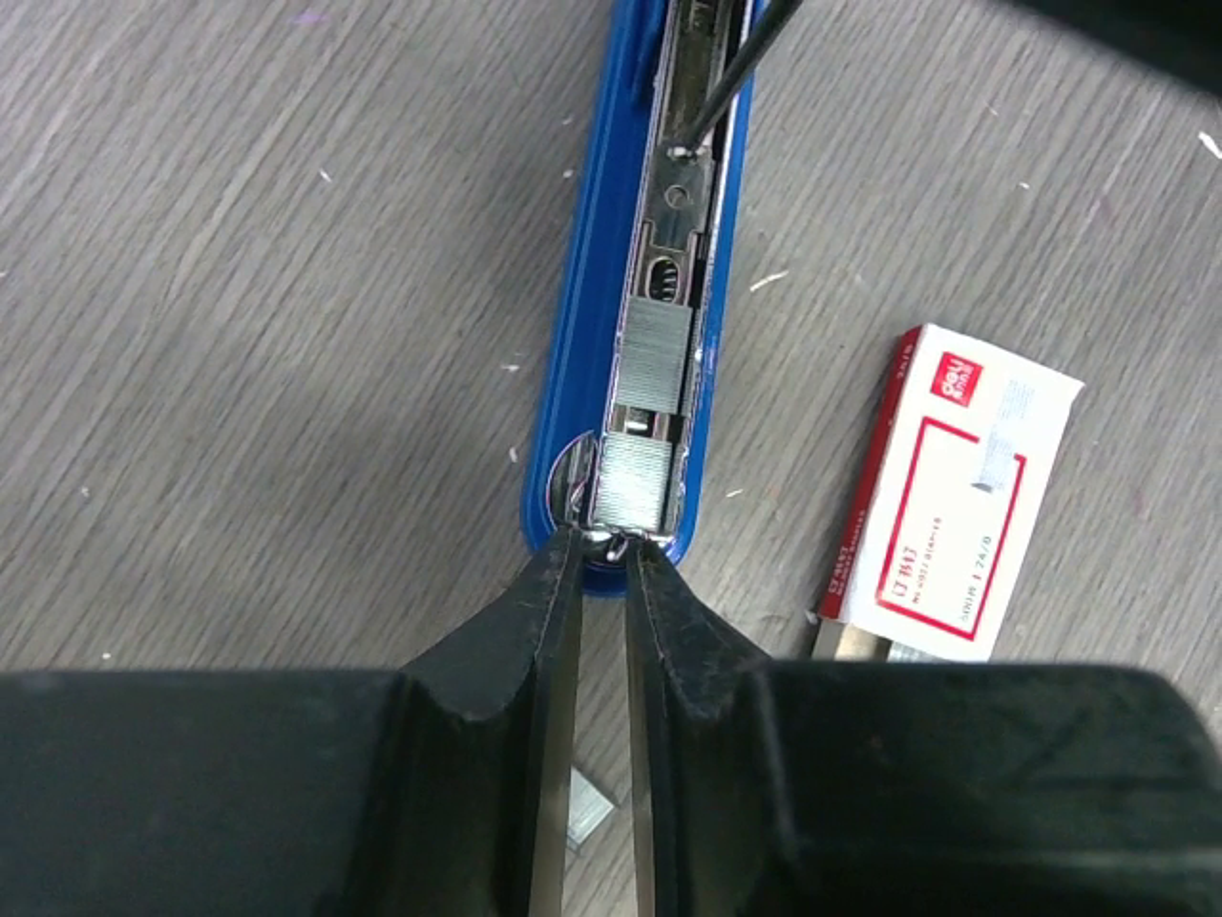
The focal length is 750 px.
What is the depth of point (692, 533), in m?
0.150
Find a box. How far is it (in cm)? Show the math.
Position in the image: (974, 415)
Edge pixels: (898, 643), (996, 347)
Size in pixels = √((996 - 898)² + (643 - 347)²) = 312 px
Physical size ≈ 6.8 cm
Depth = focal length × physical size / size in pixels = 750 × 6.8 / 312 = 16.3 cm
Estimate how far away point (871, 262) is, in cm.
17.4
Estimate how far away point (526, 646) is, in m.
0.087
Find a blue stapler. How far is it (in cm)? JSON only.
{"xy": [625, 411], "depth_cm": 13.9}
